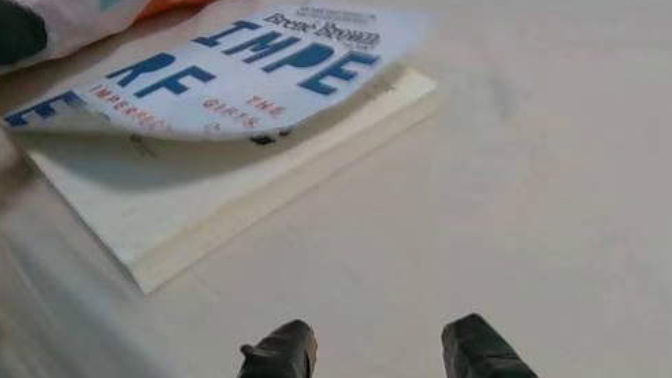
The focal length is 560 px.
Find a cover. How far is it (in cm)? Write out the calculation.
Location: (237, 67)
Edge pixels: (62, 132), (424, 28)
Apparent size = √((424 - 62)² + (132 - 28)²) = 377 px
Physical size ≈ 18.9 cm
Distance from the camera = focal length · physical size / apparent size = 560 · 18.9 / 377 = 28.1 cm
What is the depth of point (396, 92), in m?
0.288
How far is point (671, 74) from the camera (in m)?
0.336
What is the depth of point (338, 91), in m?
0.261
